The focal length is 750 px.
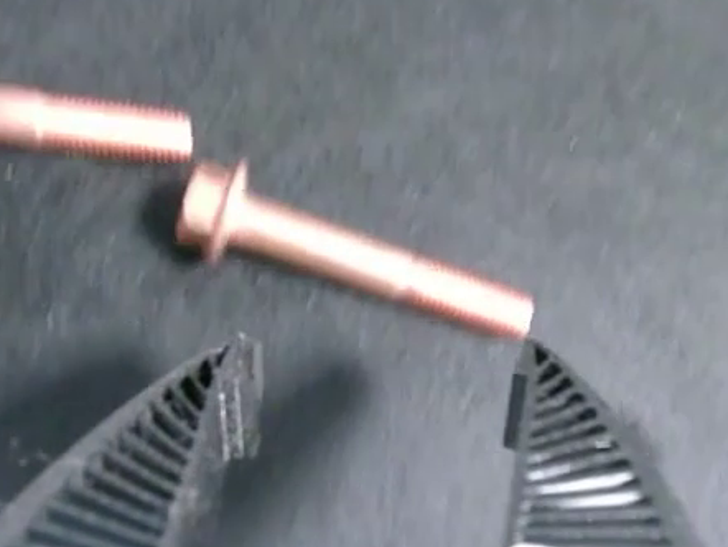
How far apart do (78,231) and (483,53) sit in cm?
10.5

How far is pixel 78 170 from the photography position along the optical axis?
15.5 centimetres

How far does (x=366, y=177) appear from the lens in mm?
171

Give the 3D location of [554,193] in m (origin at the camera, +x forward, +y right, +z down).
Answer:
(0.182, 0.045, -0.019)

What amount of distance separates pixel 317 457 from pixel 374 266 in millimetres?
42

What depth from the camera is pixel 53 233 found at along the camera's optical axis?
0.15 m

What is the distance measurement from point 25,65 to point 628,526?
5.63 inches

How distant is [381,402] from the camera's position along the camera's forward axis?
16.4 cm

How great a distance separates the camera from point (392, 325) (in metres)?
0.17

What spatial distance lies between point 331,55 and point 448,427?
8.9 cm

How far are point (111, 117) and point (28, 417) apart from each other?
2.50 inches

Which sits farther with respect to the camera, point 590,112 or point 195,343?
point 590,112

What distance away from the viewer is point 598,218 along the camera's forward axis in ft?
0.60

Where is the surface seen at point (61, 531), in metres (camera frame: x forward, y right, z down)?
(0.085, -0.034, 0.029)

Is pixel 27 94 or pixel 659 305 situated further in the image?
pixel 659 305

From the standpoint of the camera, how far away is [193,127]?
0.16 metres

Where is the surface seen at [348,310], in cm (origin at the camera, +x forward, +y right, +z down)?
(16.5, -0.3, 0.8)

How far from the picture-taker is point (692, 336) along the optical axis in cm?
18.5

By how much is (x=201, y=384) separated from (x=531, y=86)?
11.5 centimetres

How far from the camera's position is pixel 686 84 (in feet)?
0.64
